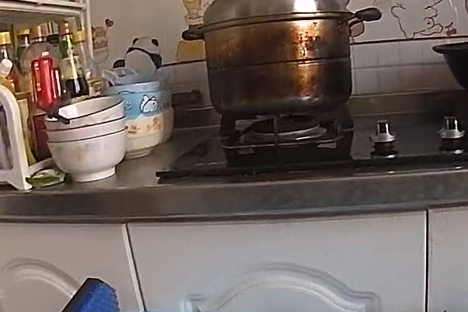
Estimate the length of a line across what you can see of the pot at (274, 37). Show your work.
Real size ~ 26.8 cm
Edge pixels: (203, 21), (350, 81)
Apparent size = sqrt((350 - 203)**2 + (81 - 21)**2) = 159 px
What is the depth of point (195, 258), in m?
0.647
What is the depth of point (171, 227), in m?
0.639
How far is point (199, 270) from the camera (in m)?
0.650
